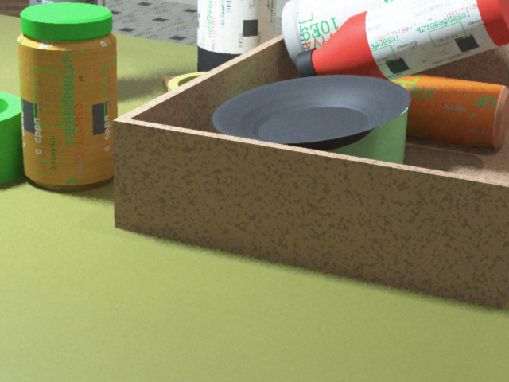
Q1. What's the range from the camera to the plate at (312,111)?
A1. 77.5 cm

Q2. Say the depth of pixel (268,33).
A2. 101.4 cm

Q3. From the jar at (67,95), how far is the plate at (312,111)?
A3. 17.8 cm

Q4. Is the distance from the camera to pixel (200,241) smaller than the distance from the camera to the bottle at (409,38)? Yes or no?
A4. yes

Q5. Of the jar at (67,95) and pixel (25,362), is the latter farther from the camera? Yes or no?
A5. no

